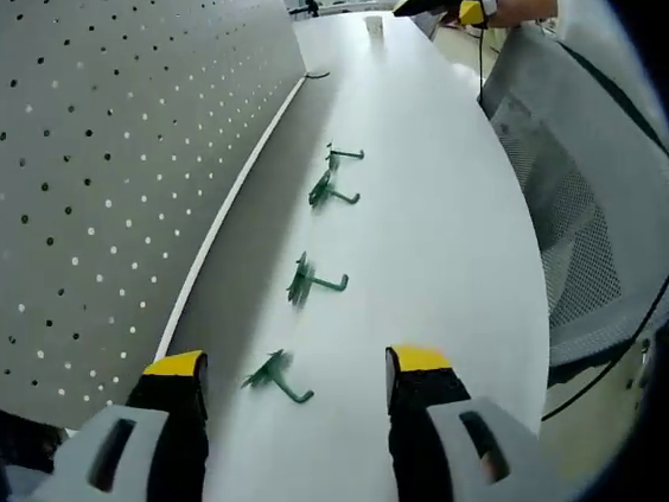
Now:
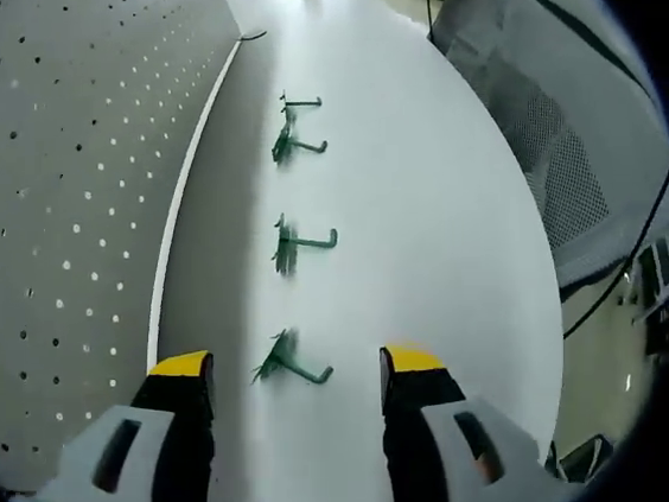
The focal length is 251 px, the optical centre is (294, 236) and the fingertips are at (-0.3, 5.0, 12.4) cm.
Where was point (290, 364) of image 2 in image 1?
[279, 380]
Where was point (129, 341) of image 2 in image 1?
[140, 349]
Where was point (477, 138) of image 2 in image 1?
[502, 211]
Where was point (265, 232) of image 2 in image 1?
[287, 264]
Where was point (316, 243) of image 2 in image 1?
[328, 284]
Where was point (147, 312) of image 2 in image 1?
[161, 329]
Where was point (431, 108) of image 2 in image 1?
[464, 176]
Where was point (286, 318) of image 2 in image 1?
[286, 342]
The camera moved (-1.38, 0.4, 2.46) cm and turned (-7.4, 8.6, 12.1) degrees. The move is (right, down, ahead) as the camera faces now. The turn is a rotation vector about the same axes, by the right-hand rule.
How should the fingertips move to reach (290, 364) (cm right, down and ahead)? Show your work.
In image 1: (279, 380)
Lens distortion: too large to triangulate
Depth by eye ≈ 15.6 cm
Right of the camera ≈ -0.2 cm
Down from the camera ≈ 8.8 cm
From the fingertips = (right, down, depth) - fingertips = (-0.2, 8.8, 15.6) - (-0.3, 5.0, 12.4) = (0.1, 3.8, 3.2) cm
Between the fingers? no
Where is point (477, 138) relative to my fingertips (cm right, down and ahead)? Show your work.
In image 1: (502, 211)
Lens distortion: noticeable, but triangulation still works here
Without the rotation = (502, 211) rotated by (7.4, -8.6, -12.1) degrees = (438, 145)
Disparity in x = 438 - 477 = -39 px
Pixels from centre = 438 - 294 = 144 px
Depth = (focal length × move right - pixels from centre × move ahead) / disparity = (251 × (-1.38) - 144 × 2.46) / (-39) = (-346.38 - 354.24) / (-39) = -700.62 / (-39) = 18.0 cm
Right of the camera ≈ 17.6 cm
Down from the camera ≈ -9.5 cm
From the fingertips = (right, down, depth) - fingertips = (17.6, -9.5, 18.0) - (-0.3, 5.0, 12.4) = (17.9, -14.5, 5.6) cm
Between the fingers? no
